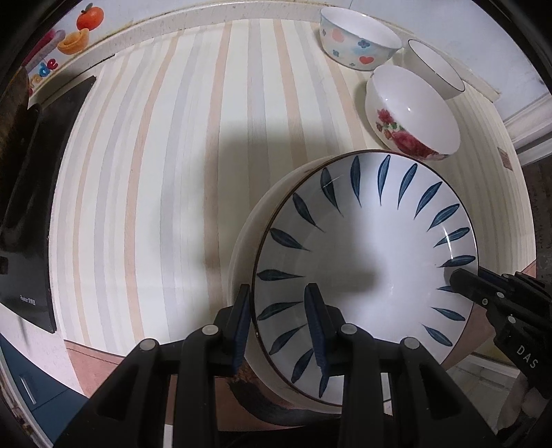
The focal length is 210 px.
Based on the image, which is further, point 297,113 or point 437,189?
point 297,113

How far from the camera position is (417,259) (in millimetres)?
158

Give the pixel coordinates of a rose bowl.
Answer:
(411,114)

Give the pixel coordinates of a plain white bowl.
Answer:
(435,69)

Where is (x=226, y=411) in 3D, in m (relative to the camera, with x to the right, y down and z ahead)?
(-0.051, 0.179, 0.152)

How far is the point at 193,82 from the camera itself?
194 mm

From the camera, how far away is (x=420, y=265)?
157 mm

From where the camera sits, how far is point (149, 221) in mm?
172

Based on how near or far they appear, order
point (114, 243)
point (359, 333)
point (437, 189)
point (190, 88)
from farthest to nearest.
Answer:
point (190, 88), point (114, 243), point (437, 189), point (359, 333)

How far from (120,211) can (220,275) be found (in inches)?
4.88

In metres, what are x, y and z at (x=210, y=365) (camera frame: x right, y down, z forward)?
(-0.024, 0.047, 0.062)

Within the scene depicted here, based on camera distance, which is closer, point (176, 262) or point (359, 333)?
point (359, 333)

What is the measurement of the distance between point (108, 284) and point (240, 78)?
0.270 m

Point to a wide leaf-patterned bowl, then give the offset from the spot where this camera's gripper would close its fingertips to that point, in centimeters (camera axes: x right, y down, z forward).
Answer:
[366,262], offset (7.1, -1.2, 2.9)

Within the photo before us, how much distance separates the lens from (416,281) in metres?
0.157

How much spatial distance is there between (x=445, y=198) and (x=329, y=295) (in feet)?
0.408

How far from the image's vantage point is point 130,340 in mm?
155

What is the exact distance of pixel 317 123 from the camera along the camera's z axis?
7.88 inches

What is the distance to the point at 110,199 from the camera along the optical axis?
17.0 centimetres
